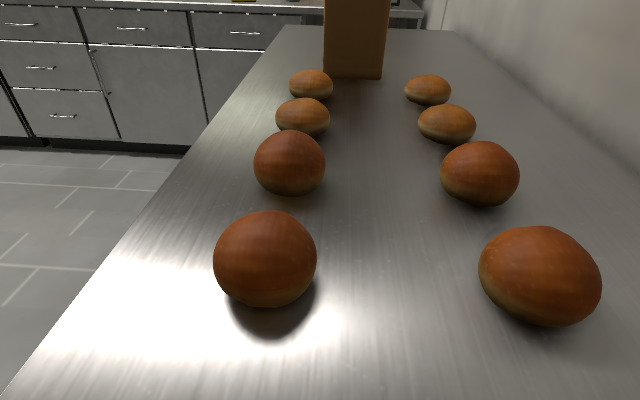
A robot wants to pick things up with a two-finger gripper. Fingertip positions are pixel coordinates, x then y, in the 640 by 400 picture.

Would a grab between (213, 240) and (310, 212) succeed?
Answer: No

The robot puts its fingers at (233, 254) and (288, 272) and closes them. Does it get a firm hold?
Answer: No

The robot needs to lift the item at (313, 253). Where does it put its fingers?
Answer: [[209, 276], [317, 242]]

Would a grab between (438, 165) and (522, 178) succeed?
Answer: Yes

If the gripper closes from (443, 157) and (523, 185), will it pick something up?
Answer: Yes

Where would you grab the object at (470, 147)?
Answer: [[438, 167], [522, 177]]

